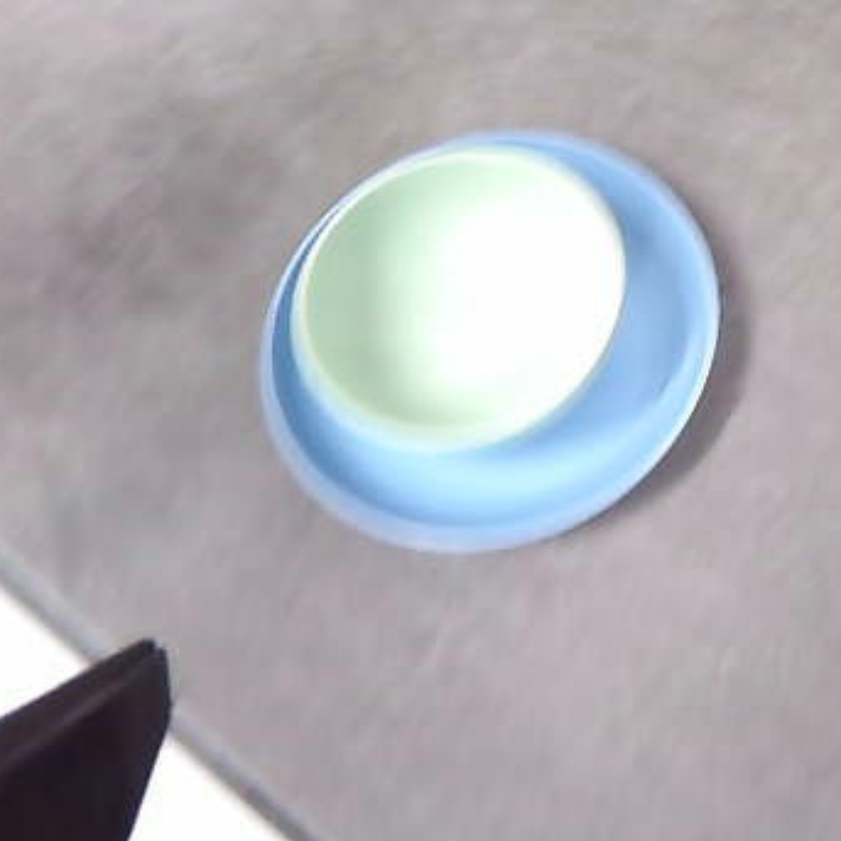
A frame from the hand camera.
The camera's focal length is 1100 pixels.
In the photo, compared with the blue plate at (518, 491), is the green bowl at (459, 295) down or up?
up

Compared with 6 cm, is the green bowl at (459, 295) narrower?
no

